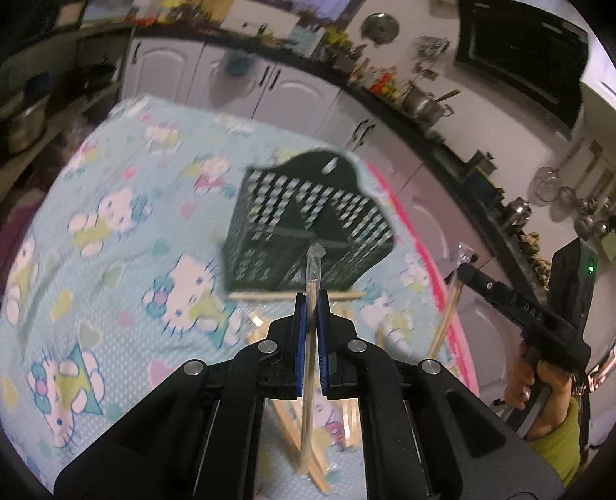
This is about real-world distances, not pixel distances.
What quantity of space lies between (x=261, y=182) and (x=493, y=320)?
60.4cm

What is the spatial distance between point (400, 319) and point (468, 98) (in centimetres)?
142.0

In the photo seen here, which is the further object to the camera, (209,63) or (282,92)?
(282,92)

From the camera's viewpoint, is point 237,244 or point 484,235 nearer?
point 237,244

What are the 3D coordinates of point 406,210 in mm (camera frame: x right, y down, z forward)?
(333, -117, 744)

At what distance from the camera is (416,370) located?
0.07 metres

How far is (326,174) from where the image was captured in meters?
0.25

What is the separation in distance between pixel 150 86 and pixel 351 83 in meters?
1.33

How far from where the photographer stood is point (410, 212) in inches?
28.75

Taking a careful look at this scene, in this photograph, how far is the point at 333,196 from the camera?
11.10 inches

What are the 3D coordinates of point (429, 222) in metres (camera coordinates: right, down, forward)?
(0.373, -0.069, 0.661)

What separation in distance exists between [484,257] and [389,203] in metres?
0.30

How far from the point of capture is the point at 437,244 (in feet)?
2.06

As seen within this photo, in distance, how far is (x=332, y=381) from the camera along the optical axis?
0.221 feet

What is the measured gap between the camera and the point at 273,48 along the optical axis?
1083mm

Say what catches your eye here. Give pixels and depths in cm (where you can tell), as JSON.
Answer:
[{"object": "plastic-wrapped chopstick", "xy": [314, 265], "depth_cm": 12.9}, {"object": "dark green perforated utensil basket", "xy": [308, 227]}, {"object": "cluttered dark countertop", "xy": [407, 124]}, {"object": "blue patterned cloth", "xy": [116, 231], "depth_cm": 22.2}]

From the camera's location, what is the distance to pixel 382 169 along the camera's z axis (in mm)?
867

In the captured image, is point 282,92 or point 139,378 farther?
point 282,92
